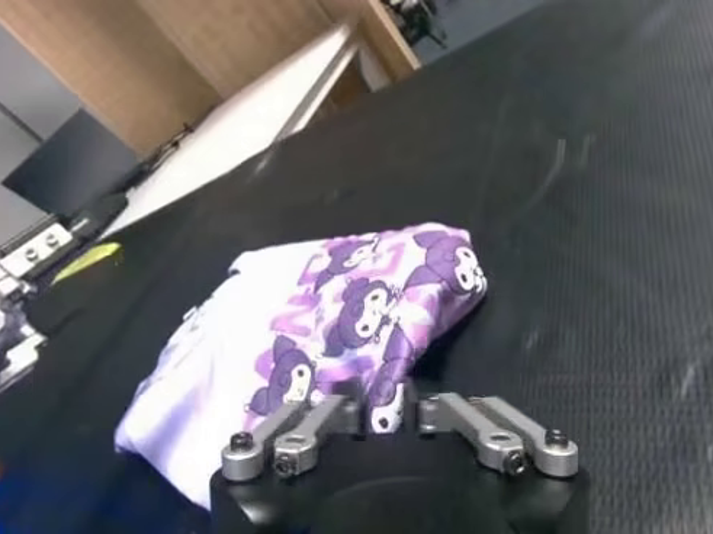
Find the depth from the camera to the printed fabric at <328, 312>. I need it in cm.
The depth is 25.9 cm.
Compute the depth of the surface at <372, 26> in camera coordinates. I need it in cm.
Depth: 109.2 cm.
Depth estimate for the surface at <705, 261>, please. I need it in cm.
I'd estimate 19.4 cm.
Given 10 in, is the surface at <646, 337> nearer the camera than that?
yes
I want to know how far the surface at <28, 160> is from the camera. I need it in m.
Somewhere near 1.505 m.
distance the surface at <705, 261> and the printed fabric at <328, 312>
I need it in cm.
They're about 17.3 cm apart.
